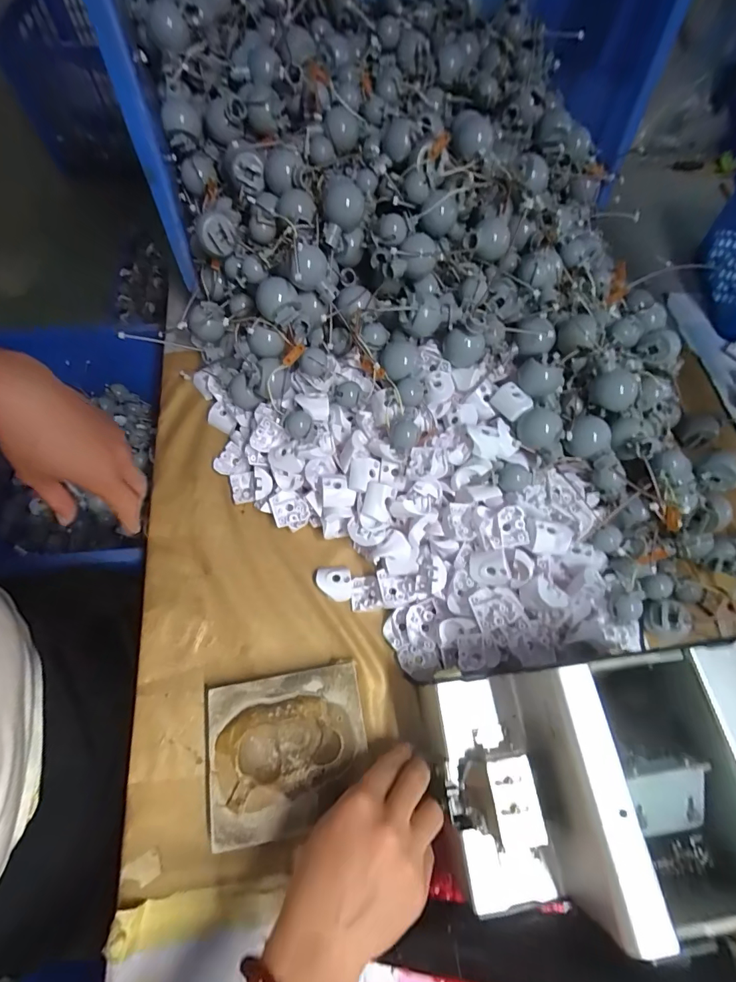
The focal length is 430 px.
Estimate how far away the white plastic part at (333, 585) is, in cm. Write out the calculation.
Opposite edges: (315, 584), (353, 584)
Physical size ≈ 3.3 cm
Size in the image = 353 − 315 = 38 px
Depth = focal length × physical size / size in the image = 430 × 3.3 / 38 = 37.3 cm
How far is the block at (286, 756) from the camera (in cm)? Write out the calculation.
Opposite edges: (285, 673), (285, 839)
Physical size ≈ 12.7 cm
Size in the image = 839 − 673 = 166 px
Depth = focal length × physical size / size in the image = 430 × 12.7 / 166 = 32.9 cm
